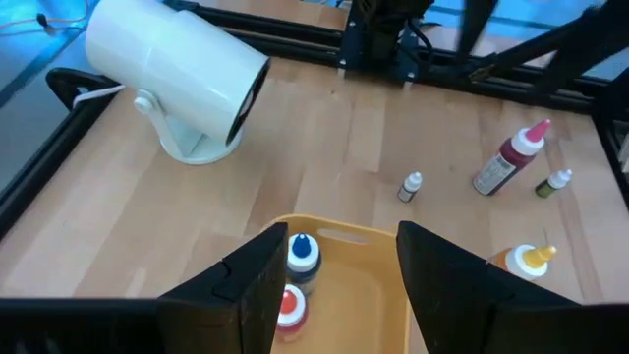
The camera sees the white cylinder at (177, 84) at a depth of 29 centimeters.
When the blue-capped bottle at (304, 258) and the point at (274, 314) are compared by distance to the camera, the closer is the point at (274, 314).
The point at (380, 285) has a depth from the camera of 33 centimeters.
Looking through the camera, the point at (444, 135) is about 46 centimeters away.
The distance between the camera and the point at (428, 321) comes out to 8 centimeters.
